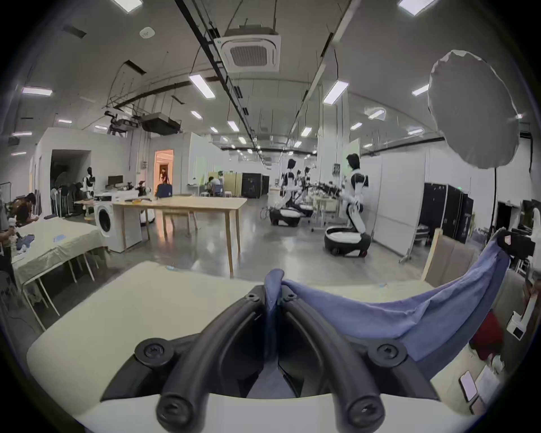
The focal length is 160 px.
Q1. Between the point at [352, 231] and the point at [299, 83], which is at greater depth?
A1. The point at [299, 83]

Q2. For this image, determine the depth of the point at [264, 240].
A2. 2.73 meters

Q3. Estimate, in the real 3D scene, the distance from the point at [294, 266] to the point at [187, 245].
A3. 1.63 meters

